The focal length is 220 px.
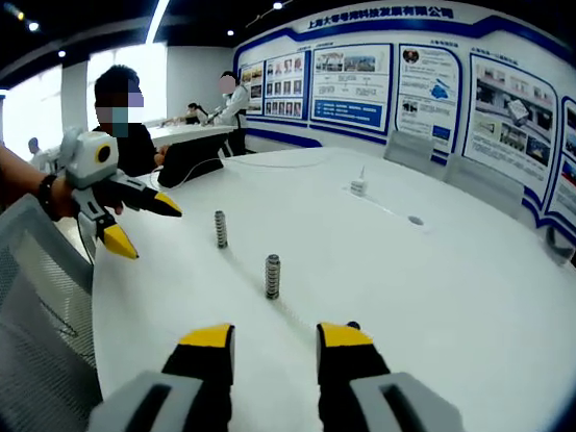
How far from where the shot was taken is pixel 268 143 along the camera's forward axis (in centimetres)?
379.0

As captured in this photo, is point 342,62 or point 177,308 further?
point 342,62

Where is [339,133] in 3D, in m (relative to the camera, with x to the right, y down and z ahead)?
(0.638, -1.019, 2.541)

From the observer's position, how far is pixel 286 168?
0.724 metres

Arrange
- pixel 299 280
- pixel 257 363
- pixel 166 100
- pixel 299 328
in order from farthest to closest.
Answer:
1. pixel 166 100
2. pixel 299 280
3. pixel 299 328
4. pixel 257 363

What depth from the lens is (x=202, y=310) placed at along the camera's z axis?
212mm

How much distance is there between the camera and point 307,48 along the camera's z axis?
240.9 cm

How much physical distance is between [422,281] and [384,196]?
1.086 feet

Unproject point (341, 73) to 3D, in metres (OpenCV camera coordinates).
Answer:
(0.659, -1.718, 2.189)

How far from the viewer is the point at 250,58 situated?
3467 mm

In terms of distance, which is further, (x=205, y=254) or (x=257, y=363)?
(x=205, y=254)

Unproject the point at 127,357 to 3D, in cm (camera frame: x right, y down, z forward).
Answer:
(-15.6, 13.9, 13.8)

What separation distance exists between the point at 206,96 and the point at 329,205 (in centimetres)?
449.9

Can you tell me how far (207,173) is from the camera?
25.50 inches

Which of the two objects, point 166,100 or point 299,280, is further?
point 166,100

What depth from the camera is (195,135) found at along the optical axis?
191.3 cm

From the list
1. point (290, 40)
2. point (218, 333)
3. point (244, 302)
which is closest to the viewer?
point (218, 333)

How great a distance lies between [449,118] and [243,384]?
2236 millimetres

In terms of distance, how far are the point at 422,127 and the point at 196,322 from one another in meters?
2.261

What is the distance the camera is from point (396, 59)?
1.606 metres

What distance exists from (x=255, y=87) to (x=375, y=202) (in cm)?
396.4

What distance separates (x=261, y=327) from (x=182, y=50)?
4.901 m

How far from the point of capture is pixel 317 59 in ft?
7.771
